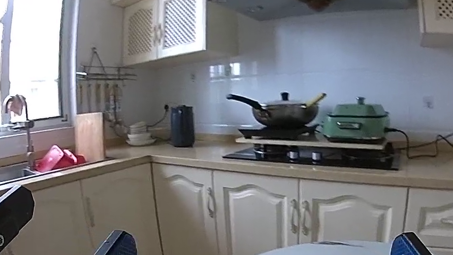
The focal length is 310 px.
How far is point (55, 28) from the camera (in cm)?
155.1
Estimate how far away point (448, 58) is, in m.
1.272
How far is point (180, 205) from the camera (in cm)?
143.9
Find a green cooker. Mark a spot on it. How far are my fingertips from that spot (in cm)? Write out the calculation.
Where the fingertips would meet: pixel (262, 232), depth ≈ 12.9 cm
Green cooker: pixel (351, 122), depth ≈ 108.5 cm
Ahead = object depth - fingertip depth = 108.5 - 12.9 = 95.6 cm
Right of the fingertips ≈ 33.7 cm
Down from the fingertips ≈ -13.1 cm
Straight-line distance = √(ahead² + right² + down²) = √(95.6² + 33.7² + (-13.1)²) = 102.2 cm
